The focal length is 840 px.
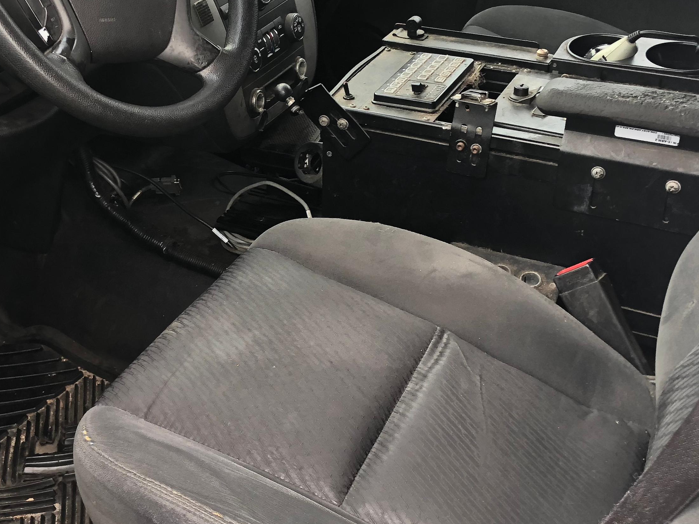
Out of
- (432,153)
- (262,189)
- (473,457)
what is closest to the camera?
(473,457)

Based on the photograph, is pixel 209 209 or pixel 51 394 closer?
pixel 51 394

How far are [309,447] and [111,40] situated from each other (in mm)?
669

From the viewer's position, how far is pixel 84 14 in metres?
1.14

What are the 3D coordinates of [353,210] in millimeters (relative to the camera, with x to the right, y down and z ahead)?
(5, -100, 1617)

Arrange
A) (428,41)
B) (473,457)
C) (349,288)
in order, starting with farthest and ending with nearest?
(428,41) > (349,288) > (473,457)

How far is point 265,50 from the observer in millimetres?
1829

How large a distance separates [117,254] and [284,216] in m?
0.41

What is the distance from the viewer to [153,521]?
2.64ft

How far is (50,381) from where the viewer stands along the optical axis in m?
1.67

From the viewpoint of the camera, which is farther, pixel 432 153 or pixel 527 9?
pixel 527 9

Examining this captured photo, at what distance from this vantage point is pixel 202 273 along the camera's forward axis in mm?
1817

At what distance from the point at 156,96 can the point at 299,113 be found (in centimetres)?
73

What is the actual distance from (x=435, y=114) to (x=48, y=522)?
3.20 feet

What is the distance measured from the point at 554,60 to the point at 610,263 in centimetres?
40

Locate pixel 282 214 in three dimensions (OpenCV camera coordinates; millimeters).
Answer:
(-163, -114, 2017)

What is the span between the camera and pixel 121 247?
184cm

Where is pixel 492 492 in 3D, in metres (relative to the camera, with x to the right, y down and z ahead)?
(0.15, 0.24, 0.90)

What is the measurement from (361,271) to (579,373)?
302mm

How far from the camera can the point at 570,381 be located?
3.44 ft

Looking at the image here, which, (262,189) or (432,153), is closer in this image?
(432,153)

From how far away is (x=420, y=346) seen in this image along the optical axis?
106 centimetres

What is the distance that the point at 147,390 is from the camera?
96cm
